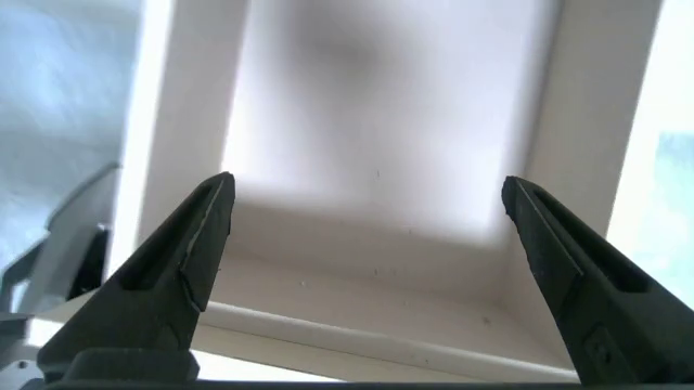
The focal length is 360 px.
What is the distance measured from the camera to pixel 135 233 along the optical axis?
0.275 metres

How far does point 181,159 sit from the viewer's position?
0.312 metres

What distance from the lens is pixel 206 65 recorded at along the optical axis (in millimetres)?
318

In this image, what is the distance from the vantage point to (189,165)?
1.068 ft

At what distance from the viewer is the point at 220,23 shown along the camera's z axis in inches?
12.84
